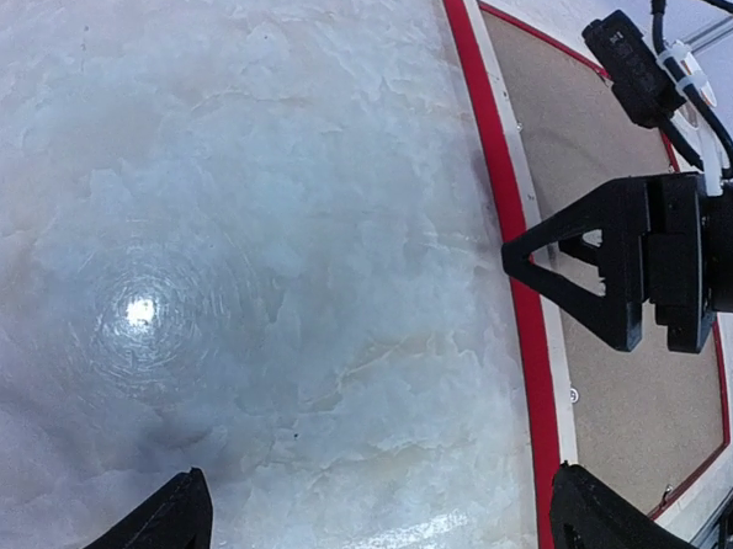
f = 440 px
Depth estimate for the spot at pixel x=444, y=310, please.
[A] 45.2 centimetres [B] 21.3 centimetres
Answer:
B
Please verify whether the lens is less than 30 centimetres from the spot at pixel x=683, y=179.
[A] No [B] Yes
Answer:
B
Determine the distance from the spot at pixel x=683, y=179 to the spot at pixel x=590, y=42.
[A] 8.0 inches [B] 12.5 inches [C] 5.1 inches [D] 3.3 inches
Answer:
D
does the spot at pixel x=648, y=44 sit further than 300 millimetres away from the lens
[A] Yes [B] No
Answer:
B
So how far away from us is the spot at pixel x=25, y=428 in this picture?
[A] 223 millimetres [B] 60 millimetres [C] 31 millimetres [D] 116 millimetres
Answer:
D
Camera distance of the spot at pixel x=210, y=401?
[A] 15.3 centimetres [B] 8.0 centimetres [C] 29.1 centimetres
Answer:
A
